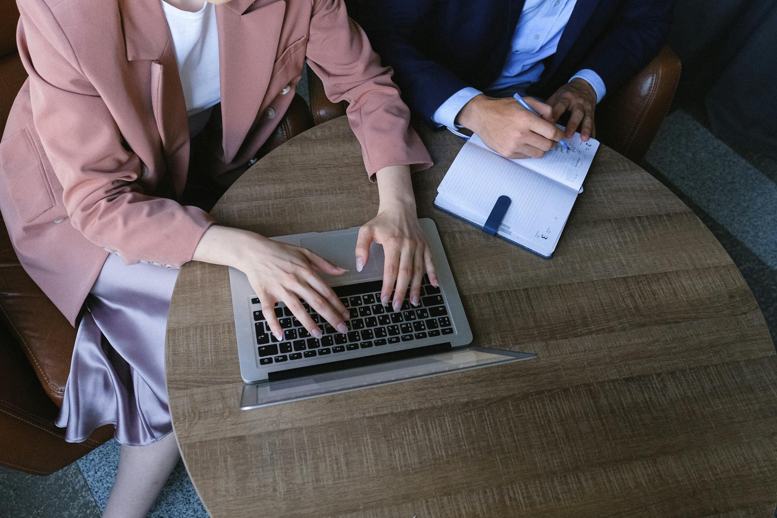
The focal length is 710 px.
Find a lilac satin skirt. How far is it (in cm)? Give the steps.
Pixel: (121, 355)
Opposite edges: (116, 440), (135, 264)
Size in the image = sqrt((135 - 116)^2 + (440 - 264)^2) = 177 px
True size: about 26.1 cm
Distance from the camera = focal length * true size / size in the image = 710 * 26.1 / 177 = 104.7 cm
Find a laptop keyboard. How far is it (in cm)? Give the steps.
Pixel: (358, 326)
Opposite edges: (257, 338), (446, 309)
Size in the image = sqrt((446 - 257)^2 + (338 - 309)^2) = 191 px
True size: about 25.4 cm
Distance from the camera = focal length * true size / size in the image = 710 * 25.4 / 191 = 94.4 cm
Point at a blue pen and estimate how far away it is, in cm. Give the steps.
Pixel: (536, 113)
Opposite edges: (515, 94), (568, 148)
Size in the image = sqrt((568 - 515)^2 + (148 - 94)^2) = 76 px
True size: about 12.1 cm
Distance from the camera = focal length * true size / size in the image = 710 * 12.1 / 76 = 113.0 cm
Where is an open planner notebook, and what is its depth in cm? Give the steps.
Pixel: (523, 189)
Opposite edges: (437, 193), (582, 189)
Size in the image = sqrt((582 - 437)^2 + (193 - 189)^2) = 145 px
True size: about 22.2 cm
Distance from the camera = focal length * true size / size in the image = 710 * 22.2 / 145 = 108.7 cm
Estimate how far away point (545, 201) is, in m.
1.076
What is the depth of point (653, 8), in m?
1.403
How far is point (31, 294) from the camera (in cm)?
110.1
